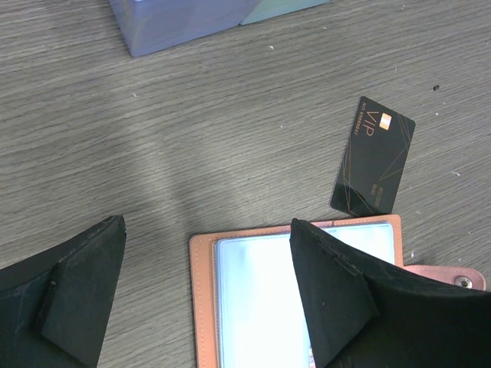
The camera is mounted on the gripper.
If we want the glossy credit card at [369, 175] and the salmon-tan folding leather-look wallet less likely to touch, which way should the salmon-tan folding leather-look wallet be nudged sideways in the picture, left or right?

Left

Always grabbing the leftmost remaining item in view, which of the salmon-tan folding leather-look wallet or the glossy credit card at [369, 175] gets picked second?

The glossy credit card

